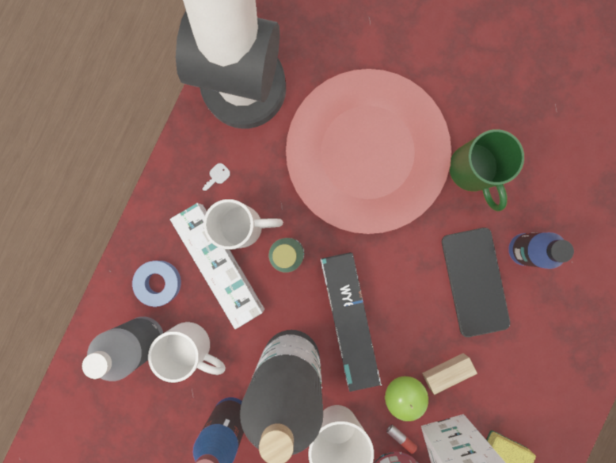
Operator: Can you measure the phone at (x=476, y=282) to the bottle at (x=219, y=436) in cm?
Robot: 43.1
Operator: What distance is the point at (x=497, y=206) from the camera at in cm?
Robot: 66.7
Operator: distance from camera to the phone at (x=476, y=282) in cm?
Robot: 71.5
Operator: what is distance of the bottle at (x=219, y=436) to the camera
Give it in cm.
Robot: 59.1
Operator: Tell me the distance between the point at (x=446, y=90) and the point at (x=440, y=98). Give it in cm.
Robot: 1.6
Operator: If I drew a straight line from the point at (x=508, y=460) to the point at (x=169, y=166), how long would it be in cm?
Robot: 68.0
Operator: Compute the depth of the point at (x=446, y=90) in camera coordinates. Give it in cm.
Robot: 72.8
